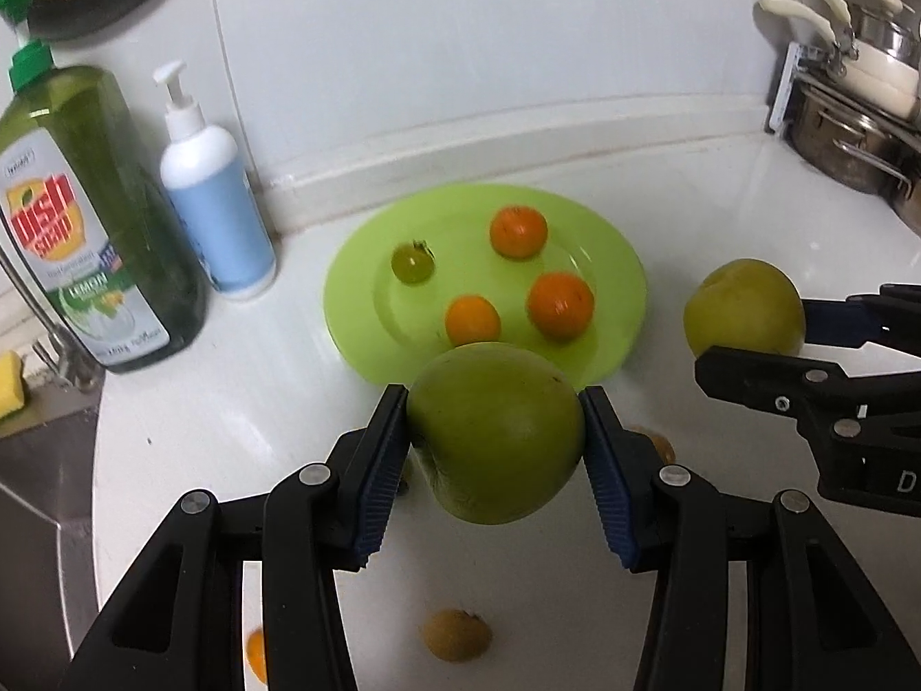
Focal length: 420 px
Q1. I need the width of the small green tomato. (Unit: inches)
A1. 1.2

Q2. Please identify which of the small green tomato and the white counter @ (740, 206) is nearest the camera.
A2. small green tomato

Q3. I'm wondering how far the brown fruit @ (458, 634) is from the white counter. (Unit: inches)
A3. 17.5

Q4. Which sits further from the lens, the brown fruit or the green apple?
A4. brown fruit

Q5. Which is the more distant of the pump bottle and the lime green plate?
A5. lime green plate

